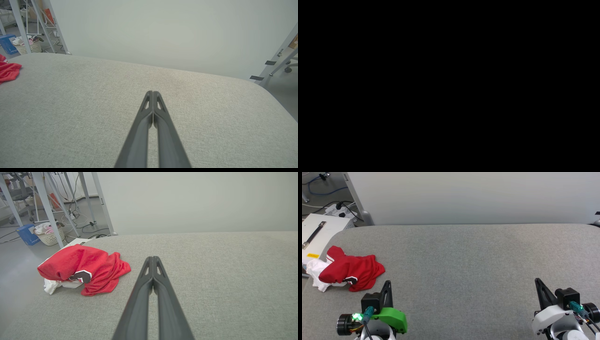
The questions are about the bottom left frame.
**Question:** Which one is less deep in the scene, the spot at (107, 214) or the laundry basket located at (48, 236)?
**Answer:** The spot at (107, 214) is closer.

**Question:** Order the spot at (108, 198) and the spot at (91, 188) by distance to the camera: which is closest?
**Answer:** The spot at (108, 198) is the nearer one.

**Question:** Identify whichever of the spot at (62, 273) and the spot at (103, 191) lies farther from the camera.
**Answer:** I think the spot at (103, 191).

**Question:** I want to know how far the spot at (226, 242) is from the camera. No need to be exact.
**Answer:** Somewhere near 367mm.

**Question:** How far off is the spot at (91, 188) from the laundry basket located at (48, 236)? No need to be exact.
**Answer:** 2001mm

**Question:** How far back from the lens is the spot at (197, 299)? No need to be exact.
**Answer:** 231mm from the camera.

